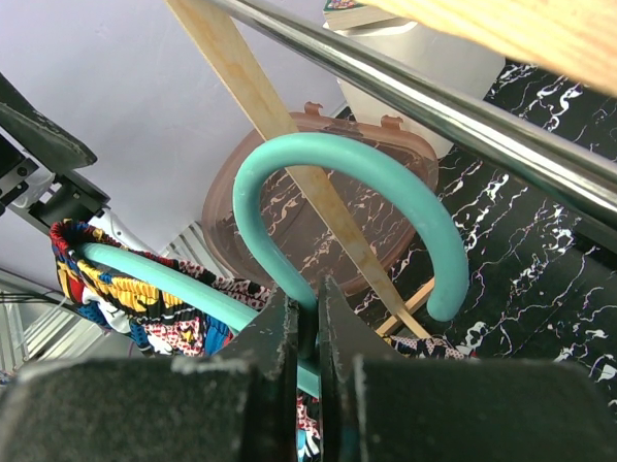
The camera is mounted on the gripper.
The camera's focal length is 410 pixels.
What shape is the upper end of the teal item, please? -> It is curved into a hook.
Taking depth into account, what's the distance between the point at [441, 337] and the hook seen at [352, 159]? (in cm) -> ~57.0 cm
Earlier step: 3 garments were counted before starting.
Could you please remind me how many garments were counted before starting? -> 3 garments
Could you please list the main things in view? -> Teal hanger, patterned clothing, metal rail, brown lid, wooden pieces
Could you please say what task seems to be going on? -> Handling clothing on a hanger by a rail
